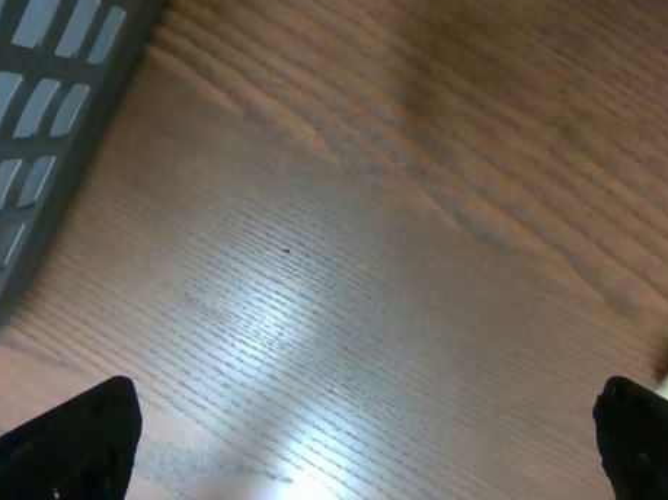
> how far left-right is the grey slatted plastic basket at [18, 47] relative to the hand
[A] right 11.2 cm [B] left 11.2 cm
B
> Along the gripper's forward direction, how far do the fingertips have left to the grey slatted plastic basket?
[A] 2.3 cm [B] 4.7 cm [C] 1.1 cm [D] 9.4 cm
D
> Based on the hand-eye camera, up or down to aim at the grey slatted plastic basket?
[A] up [B] down
A
